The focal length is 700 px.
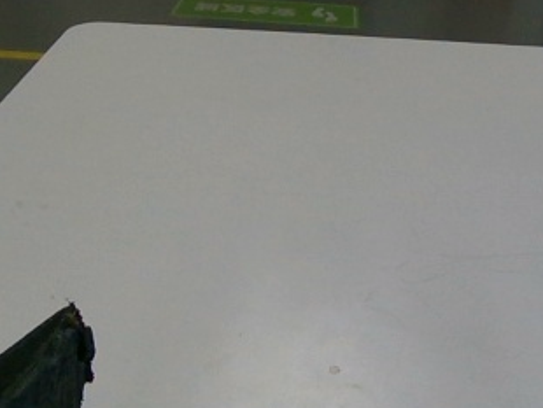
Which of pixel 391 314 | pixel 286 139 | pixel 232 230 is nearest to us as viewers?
pixel 391 314

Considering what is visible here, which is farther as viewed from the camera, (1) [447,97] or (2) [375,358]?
(1) [447,97]

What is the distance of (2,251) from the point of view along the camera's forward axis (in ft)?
1.295

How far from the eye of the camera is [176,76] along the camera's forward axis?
0.609m

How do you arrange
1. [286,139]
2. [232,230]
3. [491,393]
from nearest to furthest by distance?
[491,393] → [232,230] → [286,139]

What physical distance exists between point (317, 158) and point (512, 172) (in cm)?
13.7

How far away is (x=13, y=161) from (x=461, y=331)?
0.315 metres

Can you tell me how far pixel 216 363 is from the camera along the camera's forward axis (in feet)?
1.051

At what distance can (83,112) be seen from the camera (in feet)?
1.790

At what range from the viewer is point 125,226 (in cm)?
41.7

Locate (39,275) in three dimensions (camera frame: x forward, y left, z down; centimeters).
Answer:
(37.6, 12.2, 3.8)

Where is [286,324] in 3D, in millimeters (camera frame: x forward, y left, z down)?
(344, -8, 59)

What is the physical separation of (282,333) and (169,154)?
0.645 feet

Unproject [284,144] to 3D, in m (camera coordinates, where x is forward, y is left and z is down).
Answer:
(0.508, -0.010, -0.043)

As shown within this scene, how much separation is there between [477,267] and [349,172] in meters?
0.123

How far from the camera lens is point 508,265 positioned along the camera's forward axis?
15.36 inches

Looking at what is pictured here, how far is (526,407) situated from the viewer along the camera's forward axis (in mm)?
300

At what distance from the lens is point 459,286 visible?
37.2cm

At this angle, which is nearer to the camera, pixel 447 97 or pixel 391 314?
pixel 391 314

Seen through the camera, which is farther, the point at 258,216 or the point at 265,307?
the point at 258,216

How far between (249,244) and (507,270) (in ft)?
0.478

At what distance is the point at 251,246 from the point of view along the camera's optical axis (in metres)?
0.402

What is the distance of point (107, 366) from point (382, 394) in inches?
4.84
